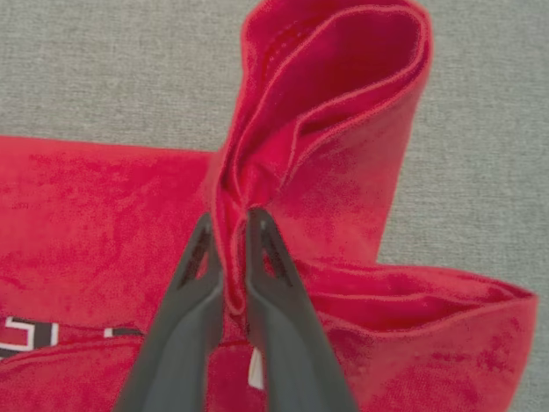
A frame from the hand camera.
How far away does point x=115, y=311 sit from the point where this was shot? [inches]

That's 6.5 inches.

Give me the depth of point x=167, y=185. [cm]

It's roughly 17.9 centimeters from the lens.

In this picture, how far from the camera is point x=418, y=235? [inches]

The camera is 8.0 inches from point x=418, y=235.

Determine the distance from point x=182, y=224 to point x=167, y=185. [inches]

0.7 inches

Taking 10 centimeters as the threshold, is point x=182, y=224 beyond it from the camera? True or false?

true

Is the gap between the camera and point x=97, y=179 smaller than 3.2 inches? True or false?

false

